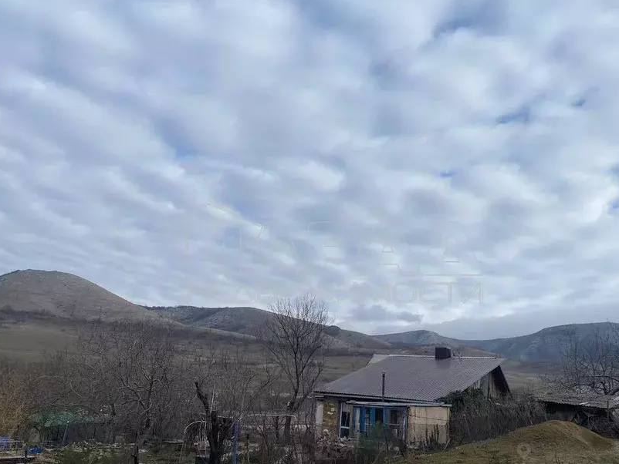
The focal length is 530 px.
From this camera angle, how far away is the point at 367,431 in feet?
78.8

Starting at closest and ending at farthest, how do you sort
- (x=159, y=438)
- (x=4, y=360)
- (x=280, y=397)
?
(x=159, y=438) → (x=280, y=397) → (x=4, y=360)

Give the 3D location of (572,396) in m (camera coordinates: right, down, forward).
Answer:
(14.20, 8.94, 28.31)

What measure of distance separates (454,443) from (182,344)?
210ft

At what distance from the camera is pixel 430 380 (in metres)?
27.4

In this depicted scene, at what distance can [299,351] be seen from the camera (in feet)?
103

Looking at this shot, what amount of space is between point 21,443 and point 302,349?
15.5 m

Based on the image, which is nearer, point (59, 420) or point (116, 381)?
point (116, 381)

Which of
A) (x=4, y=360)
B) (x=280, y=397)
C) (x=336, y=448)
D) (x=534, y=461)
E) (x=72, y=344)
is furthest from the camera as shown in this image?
(x=72, y=344)

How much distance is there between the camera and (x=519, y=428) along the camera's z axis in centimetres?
2164

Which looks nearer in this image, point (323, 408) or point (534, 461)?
point (534, 461)

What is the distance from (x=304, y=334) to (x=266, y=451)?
15680 millimetres

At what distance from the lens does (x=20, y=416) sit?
24761 mm

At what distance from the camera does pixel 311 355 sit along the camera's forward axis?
31617mm

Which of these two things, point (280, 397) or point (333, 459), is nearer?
point (333, 459)

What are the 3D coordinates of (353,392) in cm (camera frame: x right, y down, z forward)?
(226, 823, 2683)

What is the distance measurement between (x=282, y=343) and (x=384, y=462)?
1655cm

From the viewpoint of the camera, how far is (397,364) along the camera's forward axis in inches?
1256

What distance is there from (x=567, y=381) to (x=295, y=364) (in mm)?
21103

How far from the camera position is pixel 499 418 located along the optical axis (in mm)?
22256

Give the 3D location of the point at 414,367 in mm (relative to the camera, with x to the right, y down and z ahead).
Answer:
(6079, 7918, 30639)

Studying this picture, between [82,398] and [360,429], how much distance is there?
13.1 meters

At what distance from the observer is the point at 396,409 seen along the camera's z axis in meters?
24.8
